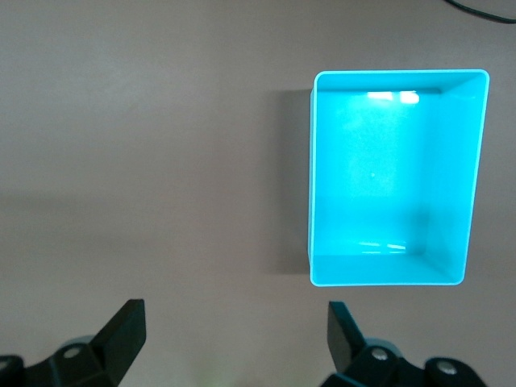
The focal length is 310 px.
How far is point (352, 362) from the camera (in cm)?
10.4
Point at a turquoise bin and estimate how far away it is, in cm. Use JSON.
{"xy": [397, 135], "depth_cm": 54.0}
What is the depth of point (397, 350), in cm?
61.7
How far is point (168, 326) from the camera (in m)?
0.62
